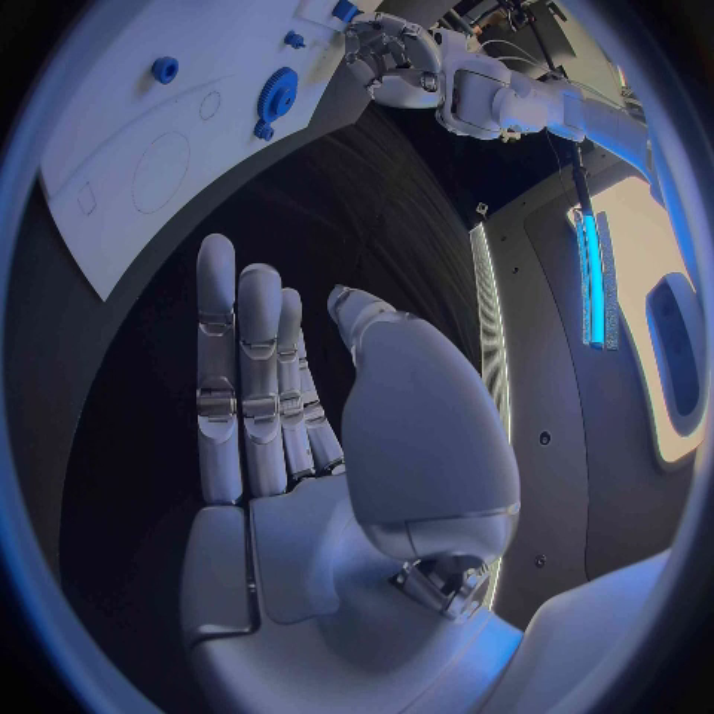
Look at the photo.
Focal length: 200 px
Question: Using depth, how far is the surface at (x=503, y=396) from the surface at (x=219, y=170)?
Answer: 204.3 cm

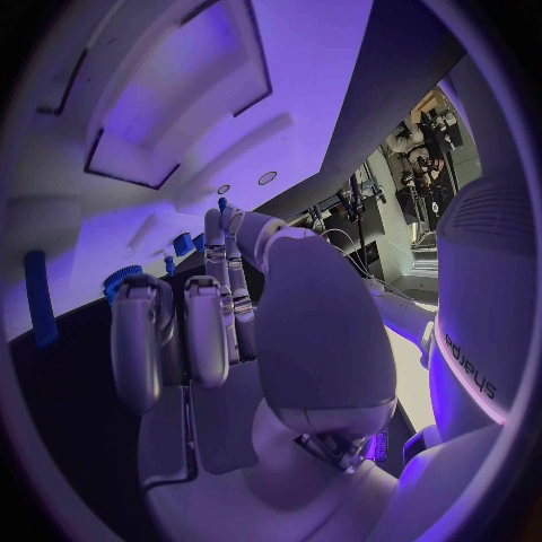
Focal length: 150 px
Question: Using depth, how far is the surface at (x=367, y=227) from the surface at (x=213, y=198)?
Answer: 154.5 cm

